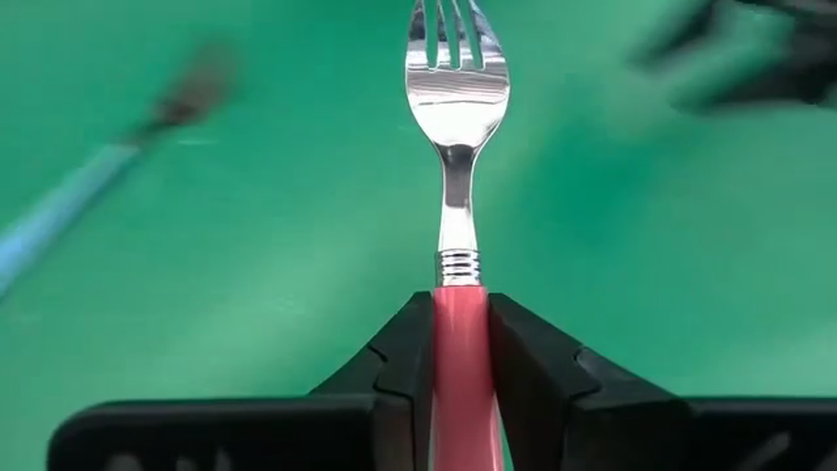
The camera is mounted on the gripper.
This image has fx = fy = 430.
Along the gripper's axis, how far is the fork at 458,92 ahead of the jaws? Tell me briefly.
27 mm along the approach axis.
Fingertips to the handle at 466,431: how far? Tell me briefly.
Roughly 30 mm.
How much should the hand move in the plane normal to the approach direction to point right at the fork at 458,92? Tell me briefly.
Adjust 0 mm to the left and 54 mm up.
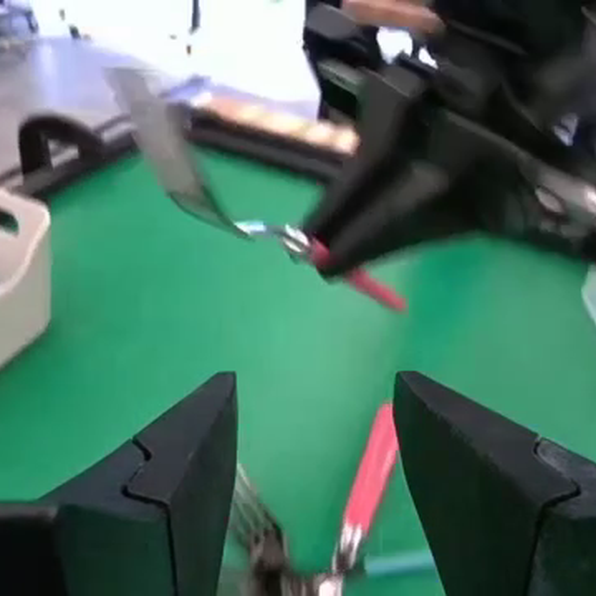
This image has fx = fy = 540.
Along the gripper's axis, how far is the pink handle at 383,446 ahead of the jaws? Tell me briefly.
170 mm along the approach axis.
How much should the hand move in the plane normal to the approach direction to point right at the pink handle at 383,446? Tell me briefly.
Adjust 56 mm to the right and 130 mm down.
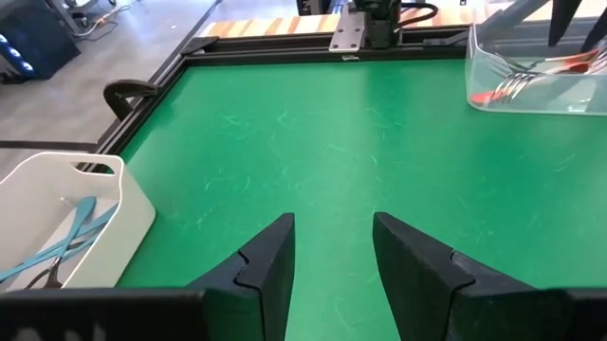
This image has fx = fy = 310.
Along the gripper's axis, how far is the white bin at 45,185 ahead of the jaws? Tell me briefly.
234 mm along the approach axis.
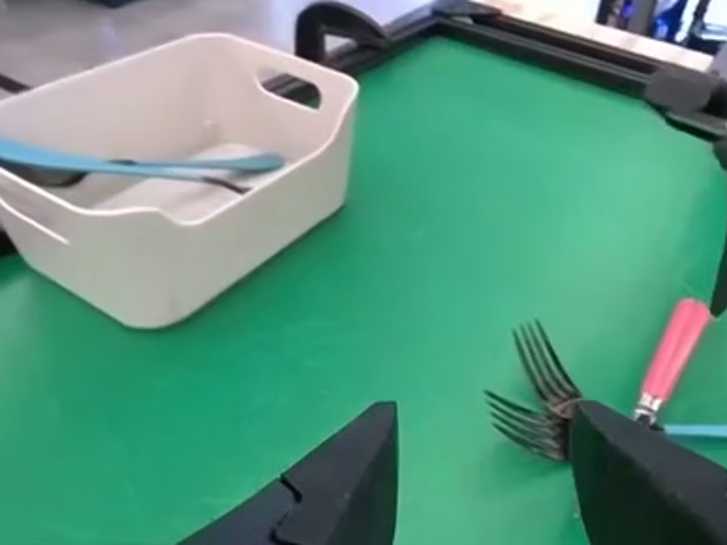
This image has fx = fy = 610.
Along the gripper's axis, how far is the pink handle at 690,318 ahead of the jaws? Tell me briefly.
243 mm along the approach axis.
